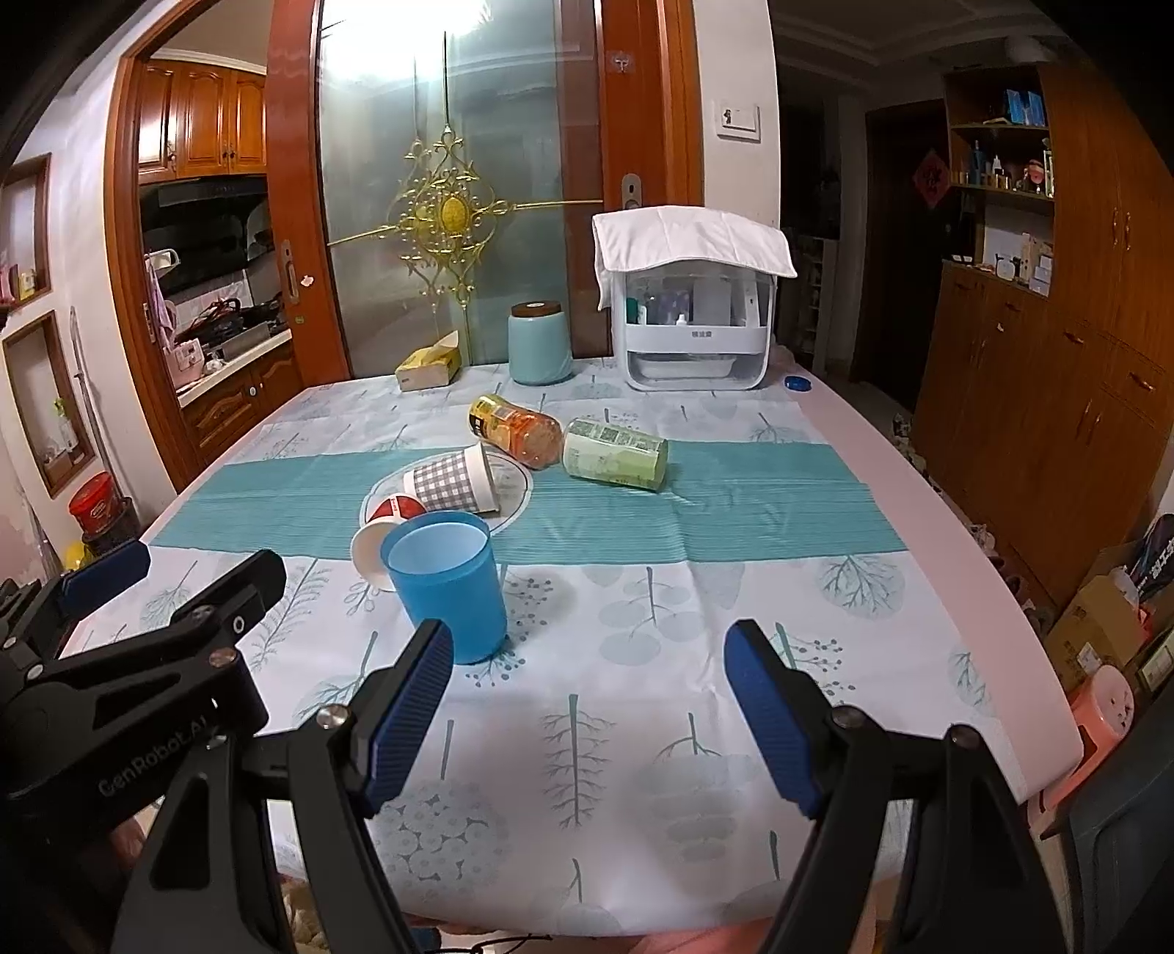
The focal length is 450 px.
Between the teal jar and the blue plastic cup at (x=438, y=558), which is tinier in actual size?
Answer: blue plastic cup
Is the green packet under 3.5 centimetres across?
Answer: No.
The blue plastic cup is the goal; which way does the green packet move relative to the camera: farther or closer?
Answer: closer
The green packet is the target. Does the teal jar need to go farther from the camera or closer to it to reach it? Answer with one word.
Answer: closer
vertically in the picture, does the teal jar go down or up to reach the blue plastic cup?
Answer: down
